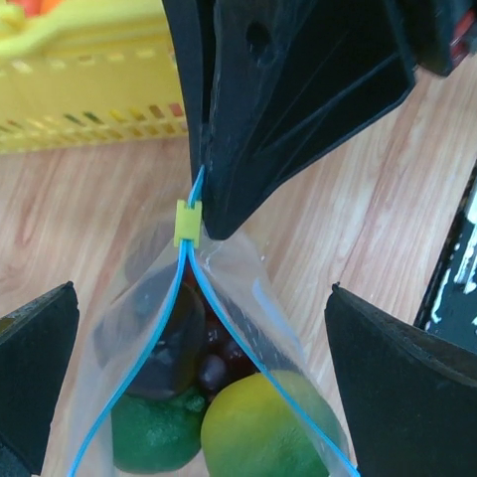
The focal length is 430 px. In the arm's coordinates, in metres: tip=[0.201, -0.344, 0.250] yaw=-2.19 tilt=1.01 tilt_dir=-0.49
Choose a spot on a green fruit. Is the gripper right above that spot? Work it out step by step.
Green fruit: at (155, 424)
Spot straight below the gripper: (201, 293)
Error right in the image ≈ -0.042 m
Error up in the image ≈ -0.074 m
Image right, in the arm's axes = (cos(yaw), sin(yaw)) = (cos(-2.19), sin(-2.19)) = (-0.580, -0.814)
Image up, in the arm's axes = (-sin(yaw), cos(yaw)) = (0.814, -0.580)
Move = error right * image right + error up * image up = -0.042 * (-0.580, -0.814) + (-0.074) * (0.814, -0.580) = (-0.036, 0.077) m
Goal = tip + move = (0.201, -0.344) + (-0.036, 0.077) = (0.165, -0.267) m
Length of the move = sqrt((-0.036)^2 + 0.077^2) = 0.085 m
Lined up (within 0.02 m)? 0.085 >= 0.02, so no
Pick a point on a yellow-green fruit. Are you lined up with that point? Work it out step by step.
Yellow-green fruit: at (254, 437)
Spot straight below the gripper: (201, 293)
Error right in the image ≈ 0.014 m
Error up in the image ≈ -0.070 m
Image right, in the arm's axes = (cos(yaw), sin(yaw)) = (cos(-2.19), sin(-2.19)) = (-0.580, -0.814)
Image up, in the arm's axes = (-sin(yaw), cos(yaw)) = (0.814, -0.580)
Move = error right * image right + error up * image up = 0.014 * (-0.580, -0.814) + (-0.070) * (0.814, -0.580) = (-0.065, 0.029) m
Goal = tip + move = (0.201, -0.344) + (-0.065, 0.029) = (0.136, -0.315) m
Length of the move = sqrt((-0.065)^2 + 0.029^2) = 0.071 m
Lined up (within 0.02 m)? 0.071 >= 0.02, so no
